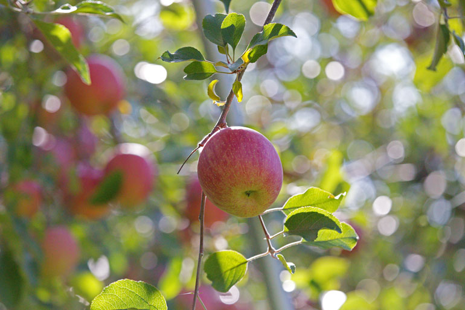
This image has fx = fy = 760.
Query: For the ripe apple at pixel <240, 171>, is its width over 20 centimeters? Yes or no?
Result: no
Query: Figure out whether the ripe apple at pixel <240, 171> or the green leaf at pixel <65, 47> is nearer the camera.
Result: Looking at the green leaf at pixel <65, 47> and the ripe apple at pixel <240, 171>, what sits nearer the lens is the ripe apple.
